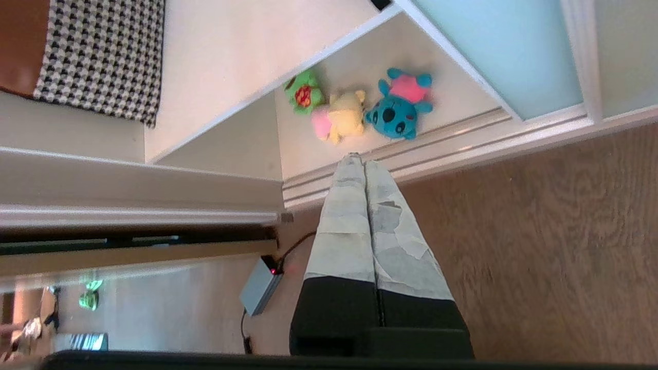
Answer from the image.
Judging by eye, the spot at pixel (x=280, y=341) is 1232 millimeters from the camera.
The distance between the camera and the spot at pixel (x=583, y=234) comes out to 701 millimeters.
The range offset of the spot at pixel (x=303, y=233) beyond the spot at pixel (x=224, y=88) is 582 millimeters.
The spot at pixel (x=440, y=189) sits 902 millimeters from the camera.
The camera is separated from the spot at pixel (x=619, y=38) by 364 millimeters.
In this image, the depth of the spot at pixel (x=352, y=137) is roughly 1001 millimeters.
Measured point to point, the spot at pixel (x=583, y=234) and the spot at pixel (x=303, y=233) are 820 millimeters apart.
